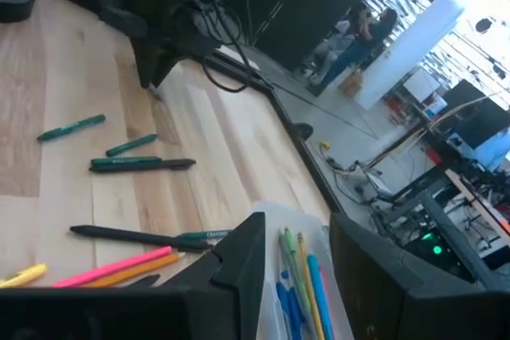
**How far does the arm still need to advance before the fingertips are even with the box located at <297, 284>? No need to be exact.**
0.22 meters

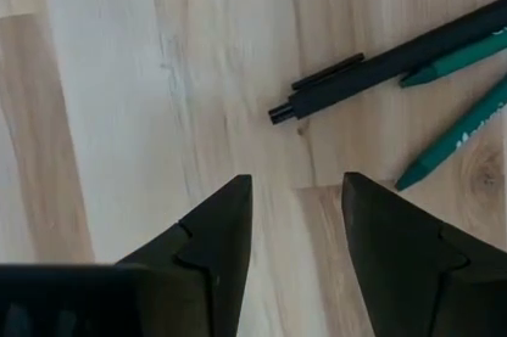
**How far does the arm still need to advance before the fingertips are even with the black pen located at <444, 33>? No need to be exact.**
0.05 meters

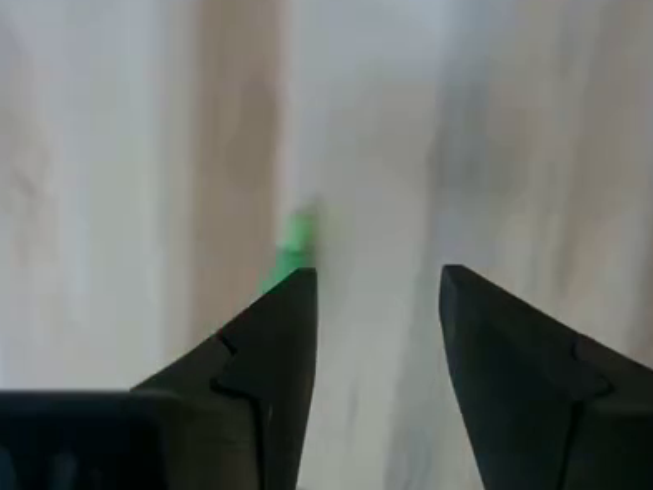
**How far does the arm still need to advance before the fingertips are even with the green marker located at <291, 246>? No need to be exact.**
0.05 meters

